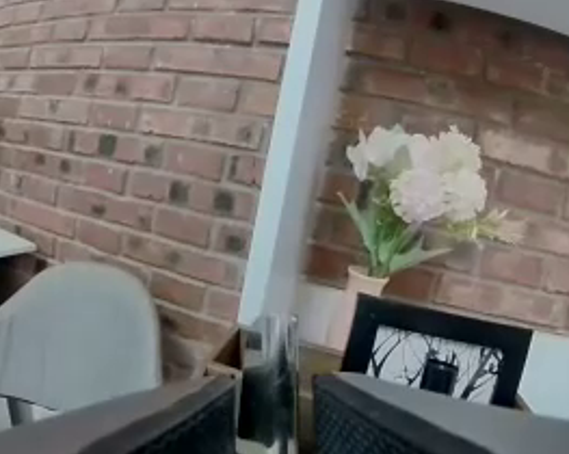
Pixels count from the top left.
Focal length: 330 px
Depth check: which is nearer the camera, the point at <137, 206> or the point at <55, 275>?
The point at <55, 275>.
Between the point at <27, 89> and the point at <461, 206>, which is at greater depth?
The point at <27, 89>.
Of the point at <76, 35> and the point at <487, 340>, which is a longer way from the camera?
The point at <76, 35>.
